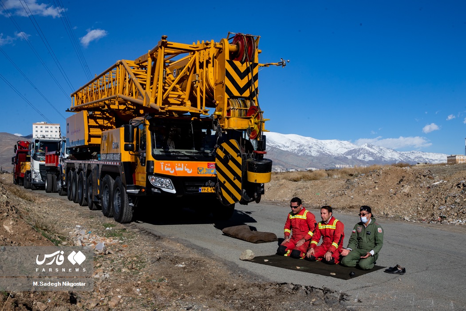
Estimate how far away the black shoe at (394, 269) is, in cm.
650.8
